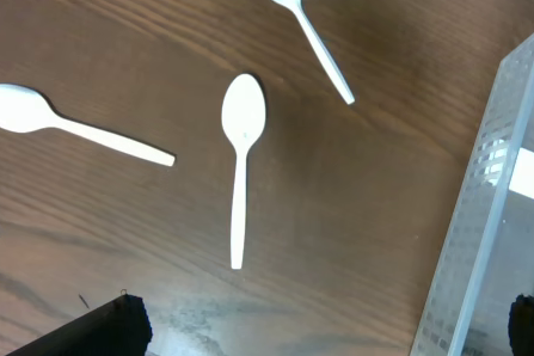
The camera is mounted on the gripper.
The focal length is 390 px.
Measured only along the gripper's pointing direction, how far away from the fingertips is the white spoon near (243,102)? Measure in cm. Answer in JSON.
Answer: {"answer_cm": 26.9}
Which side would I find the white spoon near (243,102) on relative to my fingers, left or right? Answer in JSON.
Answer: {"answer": "left"}
